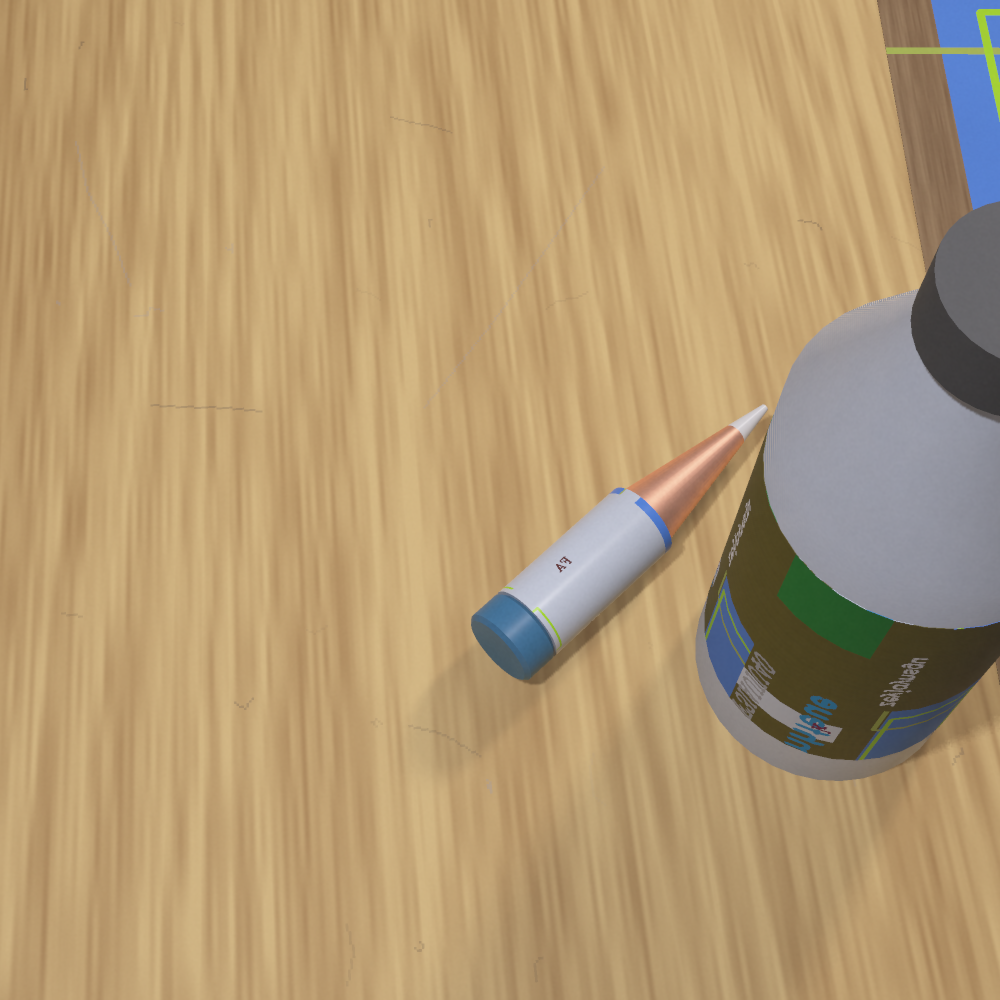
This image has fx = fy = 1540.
[request] Where along the depth axis is the marker at pixel (600, 556), counting from the camera in centimeters?
[reply] 34.0
[request] Tell me which of the spot at pixel (562, 631) and the spot at pixel (144, 254) is more distant from the lens.
[reply] spot at pixel (144, 254)
[request] How do the spot at pixel (751, 436) and the spot at pixel (967, 548) compare, which is closer to the camera?
[reply] spot at pixel (967, 548)
[request] Does the spot at pixel (831, 307) lie farther from the camera than the spot at pixel (80, 831)? Yes or no?
[reply] yes
[request] Say the depth of the spot at pixel (590, 680). Answer in centimeters.
[reply] 34.6
[request] What's the straight distance from the spot at pixel (751, 436) over to the marker at pixel (600, 556) in centimeters?
[reply] 6.0
[request] How far apart, point to point, are the spot at pixel (590, 680) and the spot at pixel (80, 831) in centimeters?
[reply] 11.5
[request] How far apart, point to point, are the spot at pixel (967, 548) and the spot at pixel (144, 254) in centimeters?
[reply] 23.6
